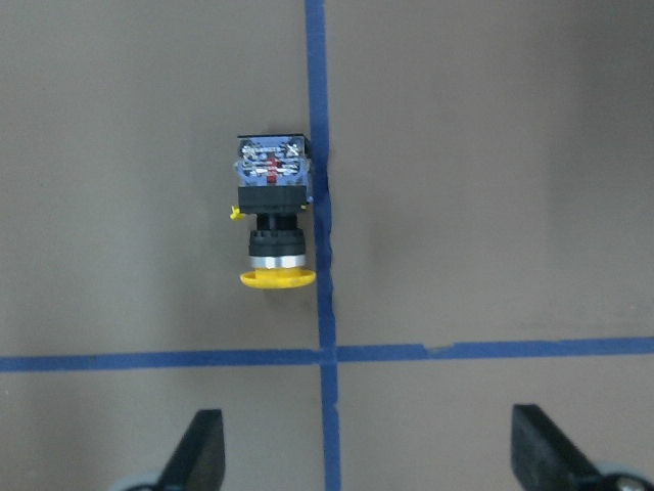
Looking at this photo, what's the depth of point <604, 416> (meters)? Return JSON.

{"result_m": 0.267}

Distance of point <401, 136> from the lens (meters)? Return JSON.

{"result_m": 0.249}

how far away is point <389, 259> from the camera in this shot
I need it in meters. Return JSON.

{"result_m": 0.259}

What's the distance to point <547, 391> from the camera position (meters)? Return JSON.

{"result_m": 0.266}

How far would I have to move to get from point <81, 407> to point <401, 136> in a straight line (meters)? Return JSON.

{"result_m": 0.244}

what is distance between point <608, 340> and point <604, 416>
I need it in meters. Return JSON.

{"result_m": 0.045}

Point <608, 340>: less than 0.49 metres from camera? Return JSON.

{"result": true}

